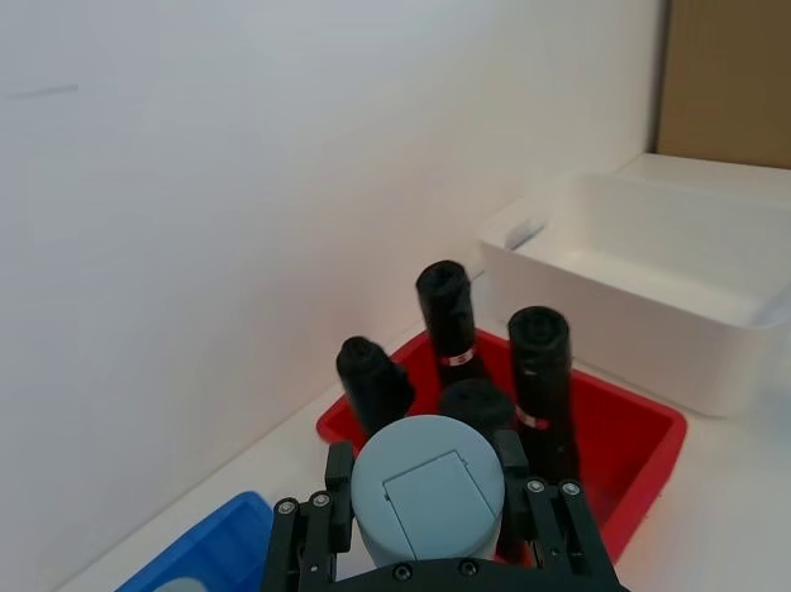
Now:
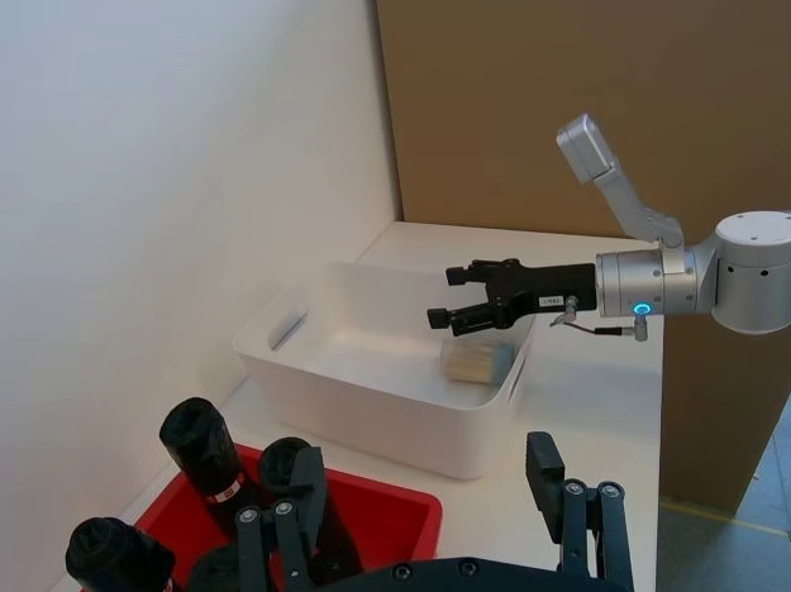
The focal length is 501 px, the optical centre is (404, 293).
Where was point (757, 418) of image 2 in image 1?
out of view
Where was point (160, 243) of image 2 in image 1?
[424, 127]
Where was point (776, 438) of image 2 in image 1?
out of view
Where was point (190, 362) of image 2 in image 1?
[430, 249]
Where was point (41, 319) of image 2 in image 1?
[326, 175]
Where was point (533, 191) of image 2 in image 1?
out of view
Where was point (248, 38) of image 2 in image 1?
out of view
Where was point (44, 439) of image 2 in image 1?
[314, 282]
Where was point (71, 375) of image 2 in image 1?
[340, 231]
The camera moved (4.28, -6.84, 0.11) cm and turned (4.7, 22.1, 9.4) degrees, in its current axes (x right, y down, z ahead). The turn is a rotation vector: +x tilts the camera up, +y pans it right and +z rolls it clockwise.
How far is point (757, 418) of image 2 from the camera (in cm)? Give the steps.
Match in image 1: out of view, so can't triangulate
Depth: about 93.8 cm
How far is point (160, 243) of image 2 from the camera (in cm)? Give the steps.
Match in image 1: (424, 127)
Lens distortion: small
Without the rotation = (424, 127) rotated by (-4.7, -22.1, -9.4) degrees = (200, 177)
Parallax in y = 177 - 243 = -66 px
Pixels from centre = 177 - 293 = -116 px
Depth = (focal length * move down - pixels from centre * move ahead) / parallax = (501 * (-6.84) - (-116) * 0.11) / (-66) = (-3426.84 - (-12.76)) / (-66) = -3414.08 / (-66) = 51.7 cm
